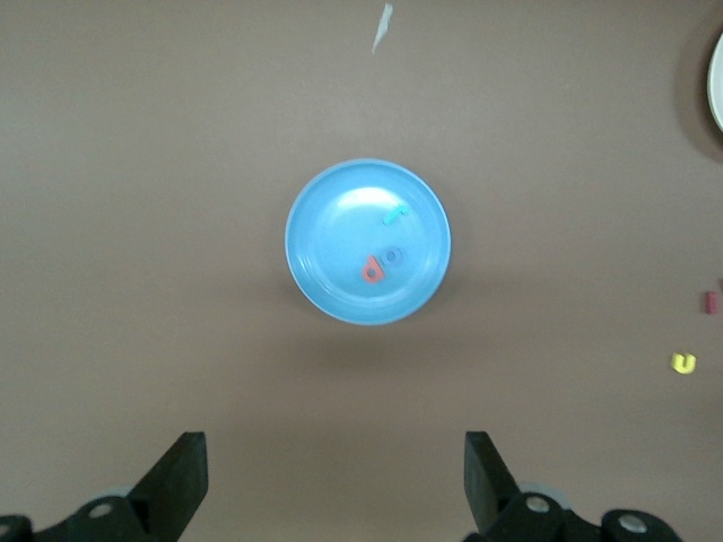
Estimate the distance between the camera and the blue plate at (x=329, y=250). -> approximately 21.5 inches
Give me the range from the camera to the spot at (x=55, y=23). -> approximately 20.2 inches
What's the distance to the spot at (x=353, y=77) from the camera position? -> approximately 20.3 inches
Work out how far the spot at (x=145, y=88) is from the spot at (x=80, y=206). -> approximately 6.7 inches
